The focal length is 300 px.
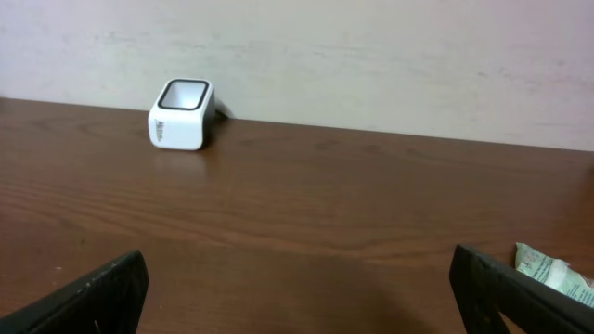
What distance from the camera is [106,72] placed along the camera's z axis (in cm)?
60.5

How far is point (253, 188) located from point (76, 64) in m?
0.485

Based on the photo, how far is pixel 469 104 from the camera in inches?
22.68

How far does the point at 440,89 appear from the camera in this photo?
56.7 cm

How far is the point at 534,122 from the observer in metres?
0.582

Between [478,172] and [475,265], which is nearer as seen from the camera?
[475,265]

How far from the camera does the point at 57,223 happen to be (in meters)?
0.342

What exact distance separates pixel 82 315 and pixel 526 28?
67.5 centimetres

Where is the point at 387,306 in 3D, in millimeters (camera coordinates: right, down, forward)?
(86, 130, 277)

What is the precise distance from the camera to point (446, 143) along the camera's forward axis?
59.0 centimetres

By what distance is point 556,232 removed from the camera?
38.0 cm

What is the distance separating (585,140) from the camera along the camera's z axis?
59.1 centimetres

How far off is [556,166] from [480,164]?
0.478 feet

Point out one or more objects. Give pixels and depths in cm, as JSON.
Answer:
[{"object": "packet", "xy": [555, 272], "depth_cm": 29.8}, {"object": "scanner", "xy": [182, 113], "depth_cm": 47.2}]

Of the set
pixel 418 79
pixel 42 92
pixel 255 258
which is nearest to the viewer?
pixel 255 258

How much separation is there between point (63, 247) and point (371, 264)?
1.064 feet

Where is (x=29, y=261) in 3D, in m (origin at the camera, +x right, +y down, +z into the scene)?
(-0.262, 0.094, 0.295)

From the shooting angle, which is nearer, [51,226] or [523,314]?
[523,314]
